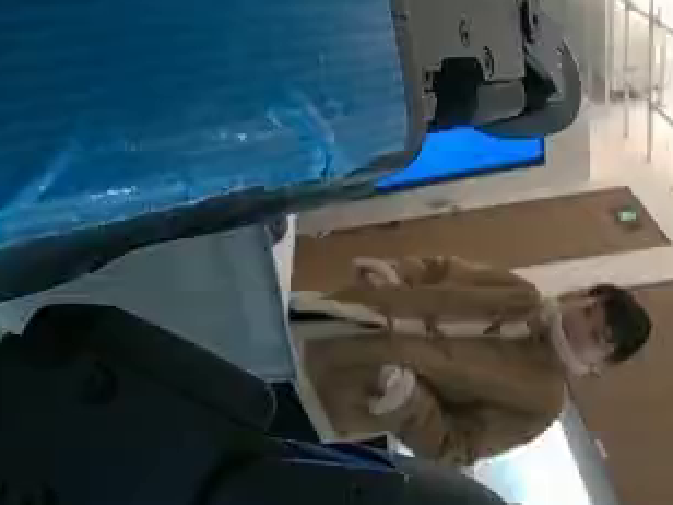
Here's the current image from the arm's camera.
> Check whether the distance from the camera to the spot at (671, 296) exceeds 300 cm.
Yes.
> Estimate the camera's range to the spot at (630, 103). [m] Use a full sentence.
The spot at (630, 103) sits 5.695 m from the camera.
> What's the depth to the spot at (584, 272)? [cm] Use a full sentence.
The range from the camera to the spot at (584, 272) is 444.1 cm.
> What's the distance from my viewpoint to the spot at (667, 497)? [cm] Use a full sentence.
The estimated depth of the spot at (667, 497) from the camera is 293.3 cm.
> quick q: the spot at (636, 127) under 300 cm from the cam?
No.
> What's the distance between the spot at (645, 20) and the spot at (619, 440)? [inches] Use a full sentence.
Between the spot at (645, 20) and the spot at (619, 440), the distance is 126.5 in.
